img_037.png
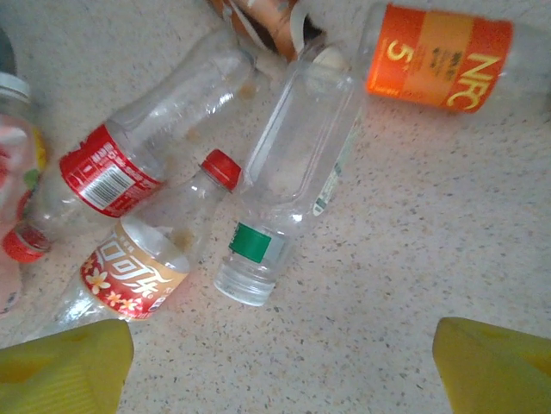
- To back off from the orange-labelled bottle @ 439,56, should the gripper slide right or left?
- Left
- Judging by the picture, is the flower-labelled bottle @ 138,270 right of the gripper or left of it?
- Left
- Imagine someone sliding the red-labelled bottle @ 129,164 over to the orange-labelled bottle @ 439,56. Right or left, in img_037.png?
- Right
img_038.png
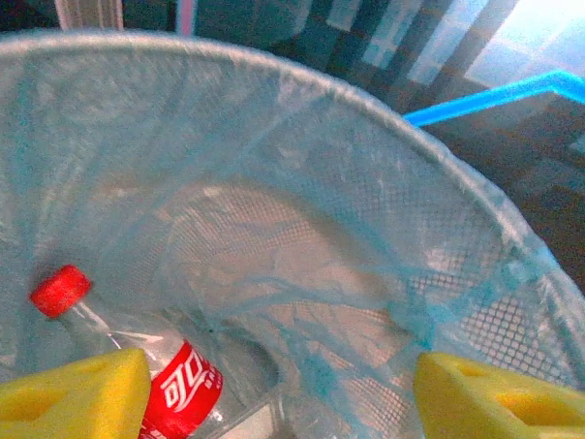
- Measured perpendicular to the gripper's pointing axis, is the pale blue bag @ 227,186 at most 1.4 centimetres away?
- No
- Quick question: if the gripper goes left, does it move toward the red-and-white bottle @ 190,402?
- Yes
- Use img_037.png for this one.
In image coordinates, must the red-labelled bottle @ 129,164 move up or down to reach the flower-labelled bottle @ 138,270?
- Down
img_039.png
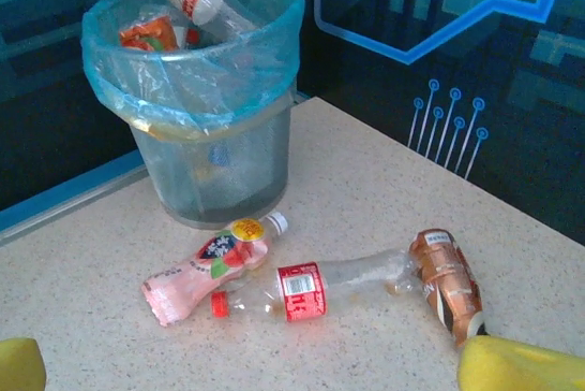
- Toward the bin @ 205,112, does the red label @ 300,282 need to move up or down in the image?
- Up
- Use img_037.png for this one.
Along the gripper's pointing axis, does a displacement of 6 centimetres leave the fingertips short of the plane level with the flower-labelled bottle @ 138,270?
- Yes
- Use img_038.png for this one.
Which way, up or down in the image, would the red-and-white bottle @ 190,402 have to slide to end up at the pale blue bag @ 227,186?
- Up
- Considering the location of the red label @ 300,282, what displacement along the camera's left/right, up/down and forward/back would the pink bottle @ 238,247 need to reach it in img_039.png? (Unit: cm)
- Right: 7.0 centimetres, down: 3.4 centimetres and back: 4.5 centimetres
